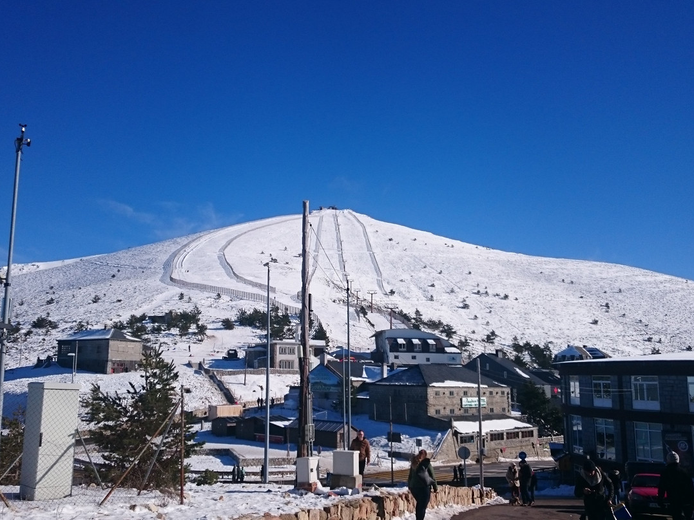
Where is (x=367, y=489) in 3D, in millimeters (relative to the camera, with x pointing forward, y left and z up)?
(13818, -475, -5293)

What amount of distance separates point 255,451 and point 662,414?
1059 inches

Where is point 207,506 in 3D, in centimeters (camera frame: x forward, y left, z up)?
(1060, 246, -437)

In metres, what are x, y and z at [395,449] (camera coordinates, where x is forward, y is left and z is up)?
(47.71, -3.84, -15.10)

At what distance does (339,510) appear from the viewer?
1044 cm

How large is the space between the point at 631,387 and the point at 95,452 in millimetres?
33955

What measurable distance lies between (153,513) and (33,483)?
8.04 ft

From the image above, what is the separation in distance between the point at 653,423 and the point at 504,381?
4646 centimetres

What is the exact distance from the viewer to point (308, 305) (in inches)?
668

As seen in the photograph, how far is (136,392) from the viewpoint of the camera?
18627mm

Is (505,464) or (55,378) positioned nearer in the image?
(505,464)

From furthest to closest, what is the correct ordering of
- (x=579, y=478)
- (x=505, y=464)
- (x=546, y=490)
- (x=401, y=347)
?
(x=401, y=347) > (x=505, y=464) > (x=546, y=490) > (x=579, y=478)

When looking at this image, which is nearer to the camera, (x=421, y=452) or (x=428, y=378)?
(x=421, y=452)

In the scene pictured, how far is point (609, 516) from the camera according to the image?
961 centimetres

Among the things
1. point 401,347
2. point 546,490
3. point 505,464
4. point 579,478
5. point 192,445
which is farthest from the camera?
point 401,347

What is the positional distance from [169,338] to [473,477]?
5317 centimetres

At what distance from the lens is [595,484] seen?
31.6 feet

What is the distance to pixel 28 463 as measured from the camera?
1065 cm

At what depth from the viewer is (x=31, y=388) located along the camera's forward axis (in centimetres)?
1094

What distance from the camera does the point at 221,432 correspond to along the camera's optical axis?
50344mm

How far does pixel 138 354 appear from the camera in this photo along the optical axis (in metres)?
66.0

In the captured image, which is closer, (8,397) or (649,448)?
(649,448)

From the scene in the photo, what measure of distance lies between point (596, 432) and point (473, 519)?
2155 centimetres
